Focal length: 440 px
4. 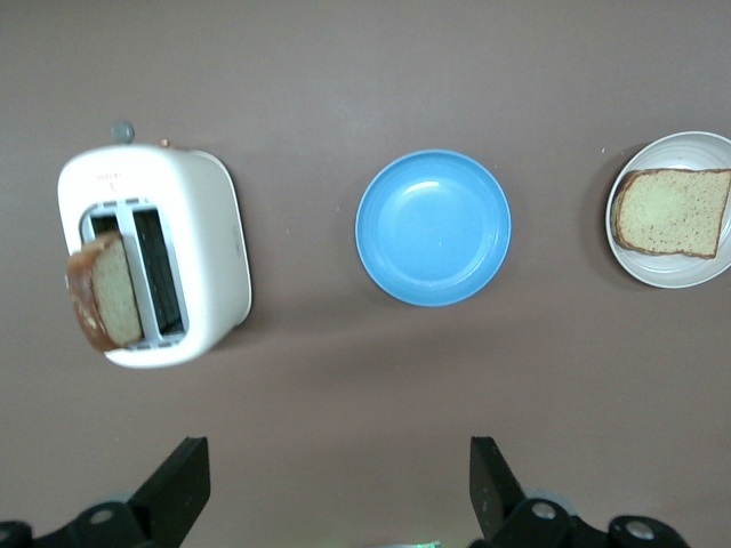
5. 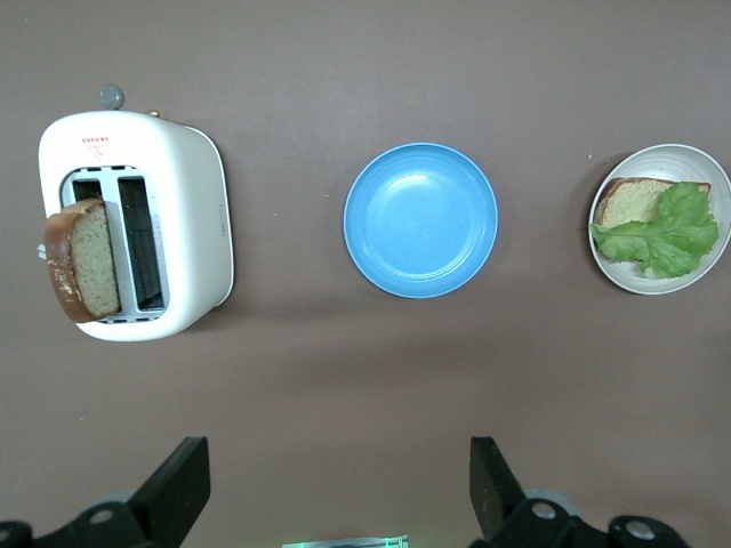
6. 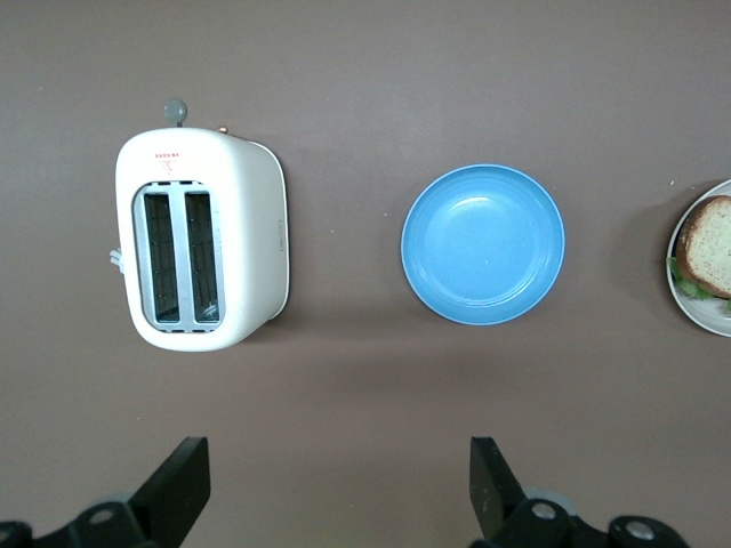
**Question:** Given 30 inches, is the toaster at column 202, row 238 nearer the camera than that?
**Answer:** Yes.

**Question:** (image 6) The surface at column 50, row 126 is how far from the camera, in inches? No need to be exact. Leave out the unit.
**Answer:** 23

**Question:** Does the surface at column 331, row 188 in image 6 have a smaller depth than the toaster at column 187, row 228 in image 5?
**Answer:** No.

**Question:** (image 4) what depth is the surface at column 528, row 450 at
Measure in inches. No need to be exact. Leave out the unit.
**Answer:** 26

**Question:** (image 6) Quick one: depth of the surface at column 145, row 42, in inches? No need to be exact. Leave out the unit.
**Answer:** 22

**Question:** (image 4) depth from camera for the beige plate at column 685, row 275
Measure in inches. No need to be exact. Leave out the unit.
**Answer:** 23

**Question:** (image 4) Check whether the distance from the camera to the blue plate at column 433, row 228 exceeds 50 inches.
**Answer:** No.

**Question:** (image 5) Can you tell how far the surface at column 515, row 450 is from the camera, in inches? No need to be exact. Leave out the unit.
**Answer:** 26

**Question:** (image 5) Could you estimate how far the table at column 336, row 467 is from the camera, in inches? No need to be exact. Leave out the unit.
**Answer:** 26

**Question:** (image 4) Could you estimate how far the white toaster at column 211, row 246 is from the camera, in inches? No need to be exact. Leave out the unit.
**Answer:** 18

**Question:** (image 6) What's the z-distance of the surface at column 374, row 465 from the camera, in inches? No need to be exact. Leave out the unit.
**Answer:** 25

